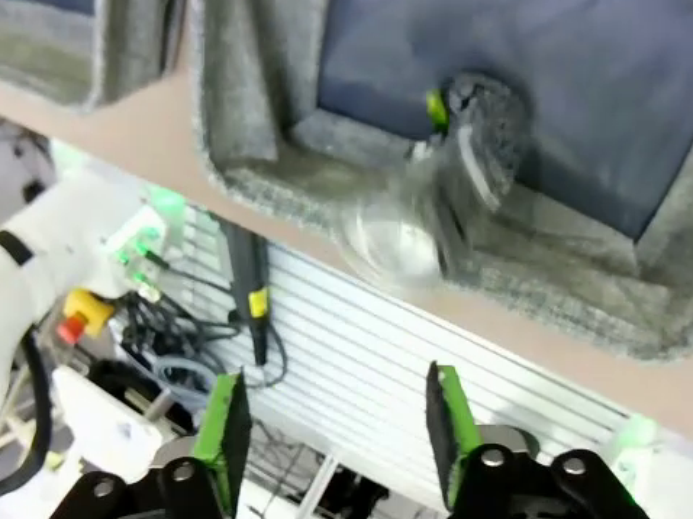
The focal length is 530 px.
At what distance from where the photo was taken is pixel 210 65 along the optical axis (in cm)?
24.2

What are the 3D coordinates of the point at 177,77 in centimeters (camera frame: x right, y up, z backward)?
(-11.8, 13.0, -34.9)

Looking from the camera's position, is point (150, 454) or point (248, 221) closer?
point (248, 221)

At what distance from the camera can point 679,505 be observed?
45.0 cm

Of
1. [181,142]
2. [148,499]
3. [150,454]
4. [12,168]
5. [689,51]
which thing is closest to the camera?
[148,499]

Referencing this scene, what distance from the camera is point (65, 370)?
2.918 ft

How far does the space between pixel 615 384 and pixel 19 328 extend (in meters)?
0.555

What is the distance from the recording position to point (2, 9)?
0.366 m

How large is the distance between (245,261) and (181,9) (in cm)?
33.6

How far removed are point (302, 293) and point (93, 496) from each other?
1.810 ft

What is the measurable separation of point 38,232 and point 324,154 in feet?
1.283

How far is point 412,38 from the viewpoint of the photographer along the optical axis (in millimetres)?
266

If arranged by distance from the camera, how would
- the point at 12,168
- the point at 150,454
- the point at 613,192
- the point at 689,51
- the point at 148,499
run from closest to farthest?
the point at 148,499
the point at 689,51
the point at 613,192
the point at 150,454
the point at 12,168

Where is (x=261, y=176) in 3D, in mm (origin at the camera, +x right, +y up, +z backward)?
(-46, 46, -287)

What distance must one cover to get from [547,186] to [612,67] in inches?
3.09

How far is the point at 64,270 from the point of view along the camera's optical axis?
548 mm

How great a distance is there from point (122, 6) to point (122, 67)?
0.041 meters

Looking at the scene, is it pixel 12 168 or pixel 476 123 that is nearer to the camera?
pixel 476 123

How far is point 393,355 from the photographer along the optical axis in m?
0.638

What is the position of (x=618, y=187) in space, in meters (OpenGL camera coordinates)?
(0.151, 0.039, -0.267)

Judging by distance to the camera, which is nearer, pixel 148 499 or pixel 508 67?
pixel 148 499

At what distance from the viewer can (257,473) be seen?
2.734 ft

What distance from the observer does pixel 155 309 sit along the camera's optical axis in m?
0.766
